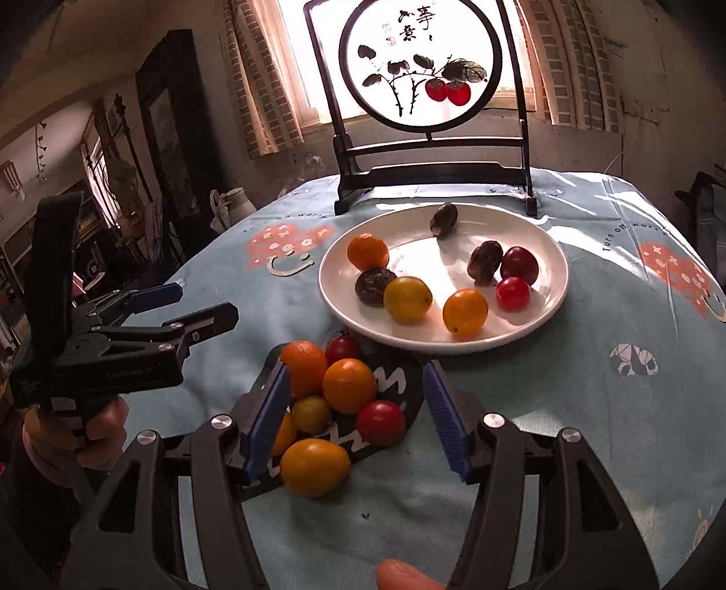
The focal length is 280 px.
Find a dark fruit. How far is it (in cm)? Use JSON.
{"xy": [371, 283], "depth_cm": 25.7}
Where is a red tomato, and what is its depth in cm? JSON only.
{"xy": [379, 423], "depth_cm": 15.4}
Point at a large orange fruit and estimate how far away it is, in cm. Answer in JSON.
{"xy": [306, 361], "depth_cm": 19.1}
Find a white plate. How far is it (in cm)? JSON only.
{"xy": [439, 263], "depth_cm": 29.9}
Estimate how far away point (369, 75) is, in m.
0.396
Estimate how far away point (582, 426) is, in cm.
12.1
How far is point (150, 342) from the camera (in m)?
0.107
